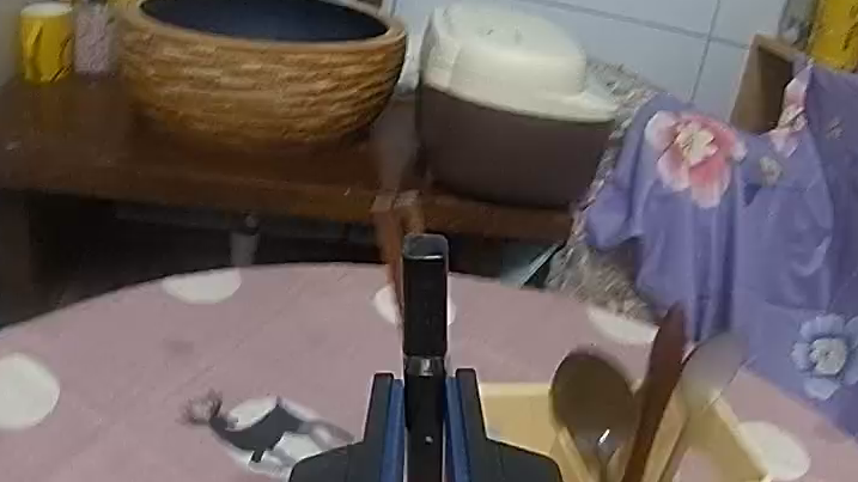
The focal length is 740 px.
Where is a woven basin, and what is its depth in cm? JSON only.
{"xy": [263, 55], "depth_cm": 76.9}
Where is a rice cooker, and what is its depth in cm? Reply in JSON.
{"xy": [515, 115], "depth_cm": 77.0}
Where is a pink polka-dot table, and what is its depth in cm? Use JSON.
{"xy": [42, 481], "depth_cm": 37.0}
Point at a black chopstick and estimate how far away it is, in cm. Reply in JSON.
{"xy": [425, 313], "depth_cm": 11.9}
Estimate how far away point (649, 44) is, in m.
1.28
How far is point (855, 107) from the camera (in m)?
1.01
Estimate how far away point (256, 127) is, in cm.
82.2
